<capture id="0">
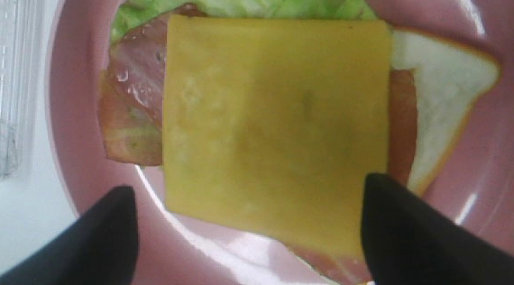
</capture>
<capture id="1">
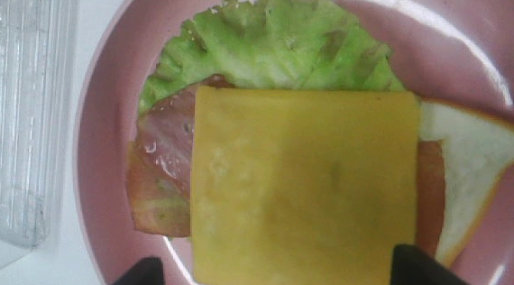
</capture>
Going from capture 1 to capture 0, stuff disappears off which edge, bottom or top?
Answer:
top
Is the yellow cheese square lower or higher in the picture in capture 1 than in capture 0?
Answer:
lower
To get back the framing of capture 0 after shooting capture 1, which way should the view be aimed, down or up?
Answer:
down
